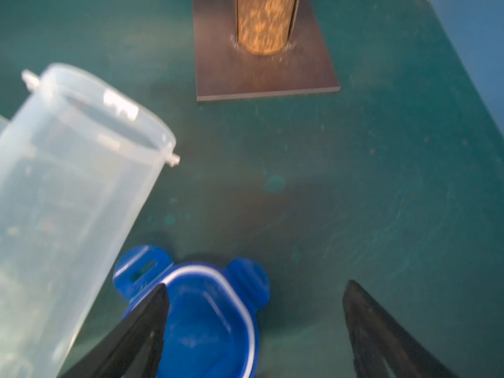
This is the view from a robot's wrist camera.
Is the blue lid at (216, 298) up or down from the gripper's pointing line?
down
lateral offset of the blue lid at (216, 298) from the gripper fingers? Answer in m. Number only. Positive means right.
-0.025
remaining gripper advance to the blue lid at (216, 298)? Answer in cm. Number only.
3.2
